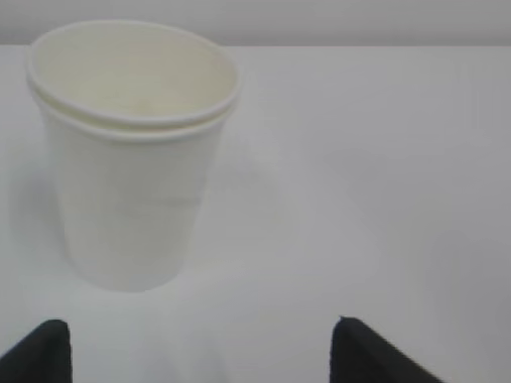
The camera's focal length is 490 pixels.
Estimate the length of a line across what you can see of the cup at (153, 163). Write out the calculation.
Physical size ≈ 10.3 cm
Edge pixels: (119, 21), (179, 269)
Size in the image = √((179 - 119)² + (269 - 21)²) = 255 px
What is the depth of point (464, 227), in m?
0.270
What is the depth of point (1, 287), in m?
0.201
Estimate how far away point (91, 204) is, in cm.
17.6
